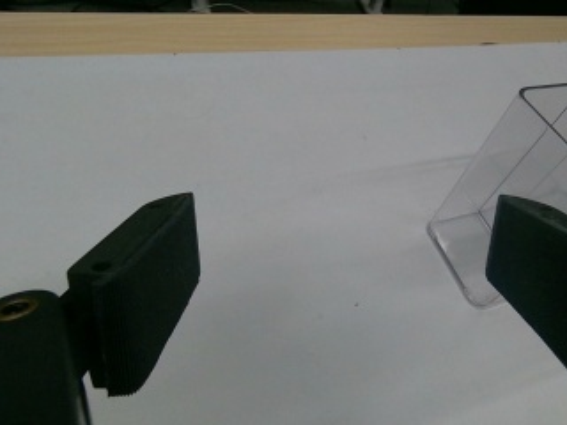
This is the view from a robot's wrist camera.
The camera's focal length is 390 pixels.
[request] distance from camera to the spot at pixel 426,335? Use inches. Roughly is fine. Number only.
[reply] 8
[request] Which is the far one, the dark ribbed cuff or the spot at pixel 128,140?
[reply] not in frame
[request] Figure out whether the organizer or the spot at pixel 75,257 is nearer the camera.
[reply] organizer
